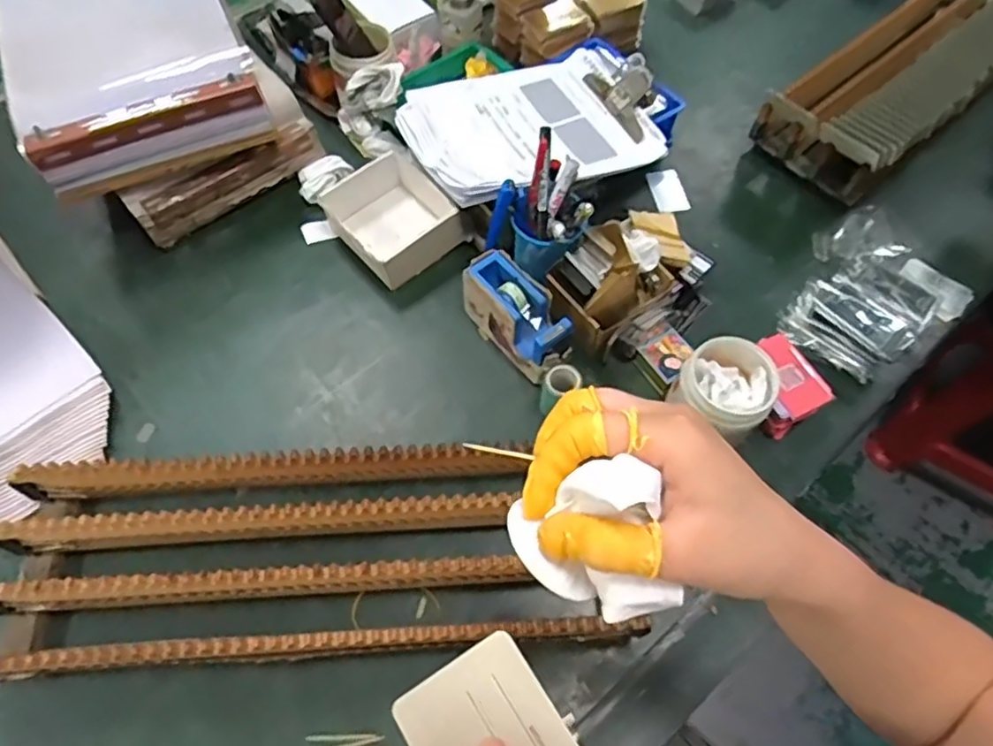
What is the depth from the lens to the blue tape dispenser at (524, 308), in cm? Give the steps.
Edges: (465, 268), (563, 360)
True size across the view ≈ 15.2 cm
Size in the image = √((563 − 465)² + (360 − 268)²) = 134 px
Focal length ≈ 640 px
Distance = focal length × true size / size in the image = 640 × 15.2 / 134 = 72.6 cm
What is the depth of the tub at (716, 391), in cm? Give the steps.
Edges: (688, 358), (770, 412)
True size across the view ≈ 10.6 cm
Size in the image = √((770 − 688)² + (412 − 358)²) = 98 px
Distance = focal length × true size / size in the image = 640 × 10.6 / 98 = 69.2 cm
